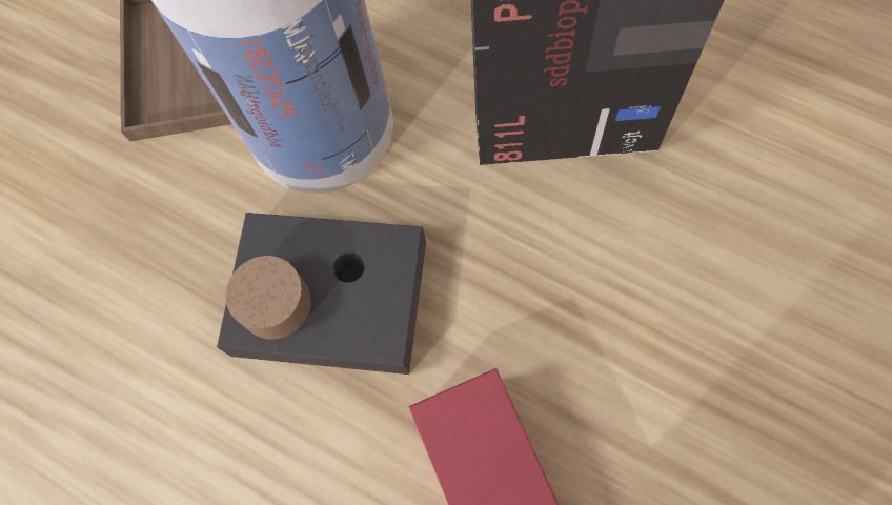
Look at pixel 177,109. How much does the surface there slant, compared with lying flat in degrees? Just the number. 0
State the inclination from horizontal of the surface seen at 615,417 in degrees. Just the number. 0
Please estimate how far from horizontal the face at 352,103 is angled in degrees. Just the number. 90
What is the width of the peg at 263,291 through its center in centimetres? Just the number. 3
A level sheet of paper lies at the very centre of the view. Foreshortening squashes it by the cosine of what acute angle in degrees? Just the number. 20
